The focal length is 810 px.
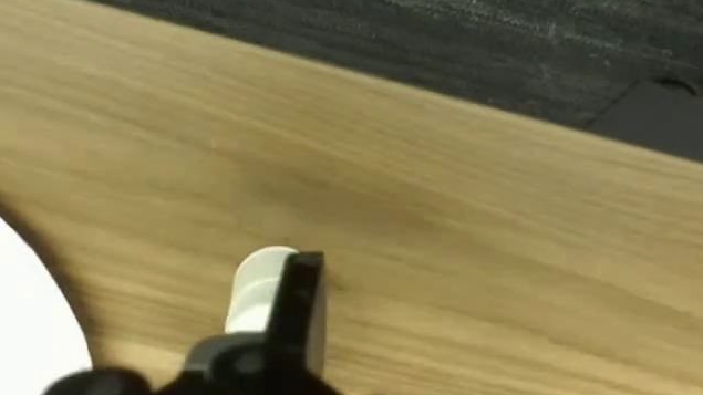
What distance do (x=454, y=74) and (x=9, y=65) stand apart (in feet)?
3.684

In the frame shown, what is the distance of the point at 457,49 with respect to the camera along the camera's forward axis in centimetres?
134.5

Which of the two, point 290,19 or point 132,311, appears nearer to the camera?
point 132,311

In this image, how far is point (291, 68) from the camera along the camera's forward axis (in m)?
0.288

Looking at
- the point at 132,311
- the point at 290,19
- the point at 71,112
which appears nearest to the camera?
the point at 71,112

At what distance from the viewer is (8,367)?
31.1 cm

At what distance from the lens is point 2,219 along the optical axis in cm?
29.7

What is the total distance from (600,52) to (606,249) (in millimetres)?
1119

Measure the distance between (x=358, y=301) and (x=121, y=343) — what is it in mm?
91

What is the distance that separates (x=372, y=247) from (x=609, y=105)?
1.156m

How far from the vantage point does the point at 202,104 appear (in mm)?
290

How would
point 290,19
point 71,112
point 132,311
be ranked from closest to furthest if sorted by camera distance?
point 71,112 < point 132,311 < point 290,19

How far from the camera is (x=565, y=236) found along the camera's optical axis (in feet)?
1.027

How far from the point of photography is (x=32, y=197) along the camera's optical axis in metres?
0.296

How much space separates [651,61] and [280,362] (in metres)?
1.372

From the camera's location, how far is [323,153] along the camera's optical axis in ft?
0.976

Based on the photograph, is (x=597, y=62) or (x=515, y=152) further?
(x=597, y=62)

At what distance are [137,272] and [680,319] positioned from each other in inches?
8.47

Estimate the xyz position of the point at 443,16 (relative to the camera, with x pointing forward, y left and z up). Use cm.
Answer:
(133.1, -15.3, 30.1)

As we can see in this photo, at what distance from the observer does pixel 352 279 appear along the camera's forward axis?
31.3 cm

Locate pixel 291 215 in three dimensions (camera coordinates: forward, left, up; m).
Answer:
(0.304, 0.022, -0.007)

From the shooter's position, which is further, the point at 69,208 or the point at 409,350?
the point at 409,350

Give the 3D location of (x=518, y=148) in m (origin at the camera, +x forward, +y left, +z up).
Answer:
(0.302, -0.063, 0.018)
